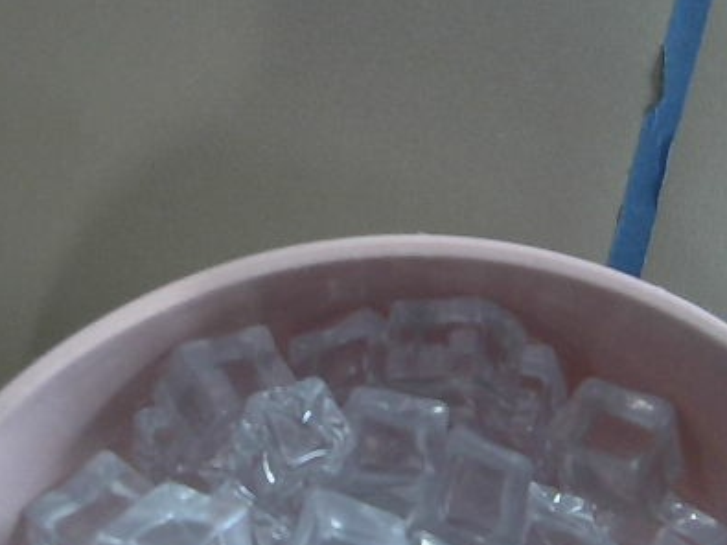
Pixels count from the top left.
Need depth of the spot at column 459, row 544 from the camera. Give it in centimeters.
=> Approx. 19.0 cm.
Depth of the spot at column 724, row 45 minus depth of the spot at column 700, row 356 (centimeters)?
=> Approx. 8.5 cm.
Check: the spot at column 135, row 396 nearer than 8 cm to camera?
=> No.
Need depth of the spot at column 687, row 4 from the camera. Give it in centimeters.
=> Approx. 24.1 cm.
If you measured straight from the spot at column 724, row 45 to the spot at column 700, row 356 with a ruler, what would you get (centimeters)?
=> Approx. 12.3 cm.
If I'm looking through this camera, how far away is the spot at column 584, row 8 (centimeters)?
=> Approx. 23.8 cm.
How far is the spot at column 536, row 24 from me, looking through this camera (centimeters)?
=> Approx. 23.8 cm.
